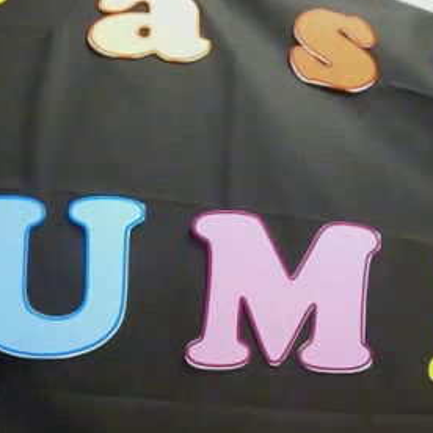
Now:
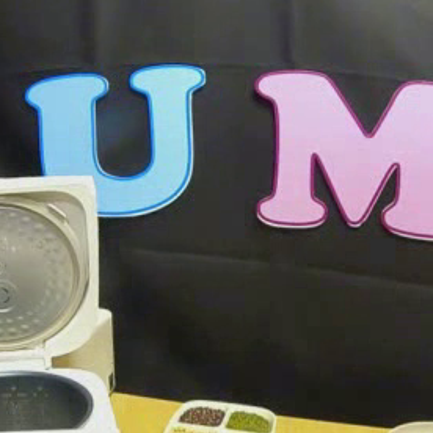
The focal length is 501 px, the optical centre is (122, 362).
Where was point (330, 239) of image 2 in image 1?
[251, 378]
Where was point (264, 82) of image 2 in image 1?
[201, 222]
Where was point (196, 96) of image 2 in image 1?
[135, 233]
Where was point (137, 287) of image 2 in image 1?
[64, 431]
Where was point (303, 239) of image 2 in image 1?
[227, 380]
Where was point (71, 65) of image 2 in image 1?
[8, 184]
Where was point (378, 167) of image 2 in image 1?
[298, 308]
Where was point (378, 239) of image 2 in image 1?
[295, 375]
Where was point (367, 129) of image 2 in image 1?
[291, 271]
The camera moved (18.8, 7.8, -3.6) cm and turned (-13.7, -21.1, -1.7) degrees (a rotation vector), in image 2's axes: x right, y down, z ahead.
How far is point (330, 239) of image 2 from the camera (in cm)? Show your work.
Match in image 1: (251, 378)
Lens distortion: too large to triangulate
Estimated depth ≈ 74.5 cm
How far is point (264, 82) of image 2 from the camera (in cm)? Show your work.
Match in image 1: (201, 222)
Lens distortion: too large to triangulate
Estimated depth ≈ 67.7 cm
